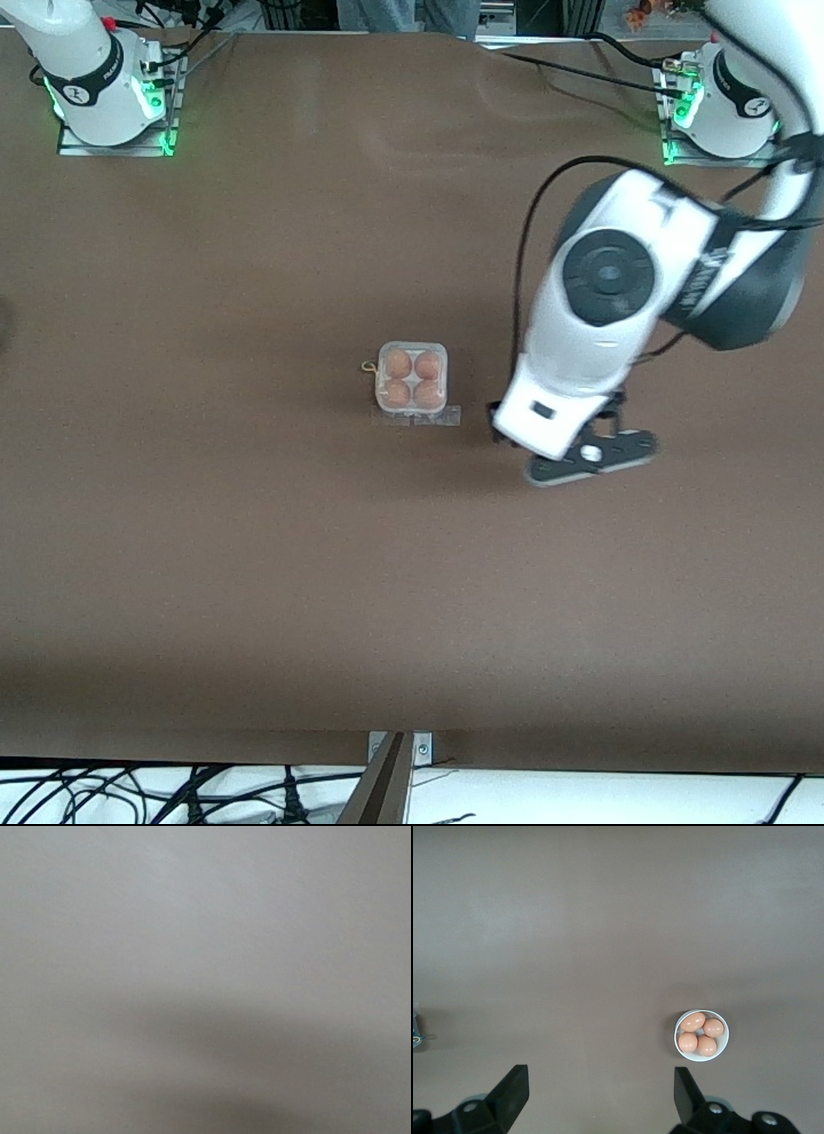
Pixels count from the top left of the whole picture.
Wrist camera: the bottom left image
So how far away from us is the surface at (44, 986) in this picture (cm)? 39.5
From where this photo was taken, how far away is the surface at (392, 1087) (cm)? 39.4
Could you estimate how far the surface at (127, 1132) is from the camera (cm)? 40.4
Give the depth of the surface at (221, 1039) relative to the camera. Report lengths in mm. 394
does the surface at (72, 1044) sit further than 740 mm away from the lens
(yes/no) No
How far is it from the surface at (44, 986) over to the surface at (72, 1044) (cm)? 5.2
